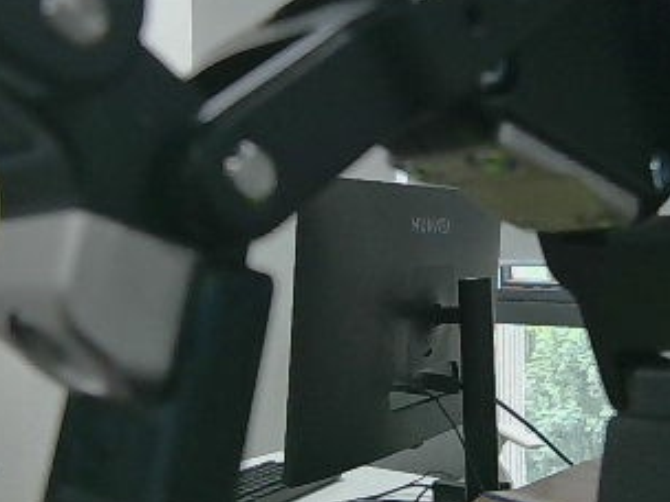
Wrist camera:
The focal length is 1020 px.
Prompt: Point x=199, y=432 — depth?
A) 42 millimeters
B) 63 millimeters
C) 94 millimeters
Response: C

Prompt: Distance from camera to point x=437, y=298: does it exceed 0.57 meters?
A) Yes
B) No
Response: A

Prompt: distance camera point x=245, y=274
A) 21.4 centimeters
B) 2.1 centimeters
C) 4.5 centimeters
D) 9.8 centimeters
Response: D

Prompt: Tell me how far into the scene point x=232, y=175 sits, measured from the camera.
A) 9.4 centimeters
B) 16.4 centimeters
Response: A

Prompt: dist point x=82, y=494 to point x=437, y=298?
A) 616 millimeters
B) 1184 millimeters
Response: B

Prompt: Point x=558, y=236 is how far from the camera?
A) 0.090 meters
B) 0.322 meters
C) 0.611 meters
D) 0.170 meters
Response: D

